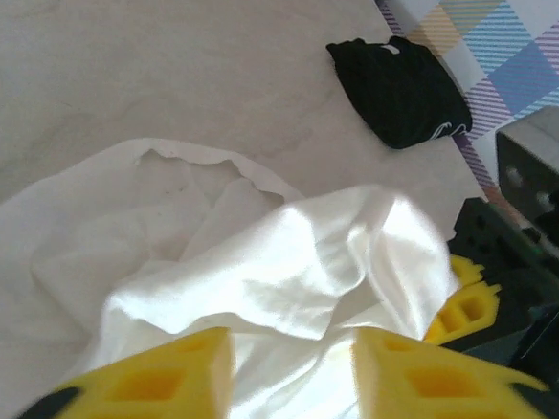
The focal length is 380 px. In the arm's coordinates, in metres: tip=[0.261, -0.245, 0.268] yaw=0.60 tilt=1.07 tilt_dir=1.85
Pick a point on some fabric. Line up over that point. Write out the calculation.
Fabric: at (139, 249)
Going straight down, the gripper lands at: (129, 400)
Offset right in the image ≈ -0.020 m, ignoring height (the point only appears right of the landing spot because of the viewpoint)
Offset up in the image ≈ 0.097 m
Image right, in the arm's axes = (cos(yaw), sin(yaw)) = (cos(0.60), sin(0.60)) = (0.825, 0.565)
Image up, in the arm's axes = (-sin(yaw), cos(yaw)) = (-0.565, 0.825)
Move = offset right × image right + offset up × image up = -0.020 × (0.825, 0.565) + 0.097 × (-0.565, 0.825) = (-0.071, 0.069) m
Target = tip + move = (0.261, -0.245) + (-0.071, 0.069) = (0.190, -0.176) m
Distance to move = √((-0.071)² + 0.069²) = 0.099 m
Lined up to begin with (within 0.02 m)? 0.099 ≥ 0.02, so no
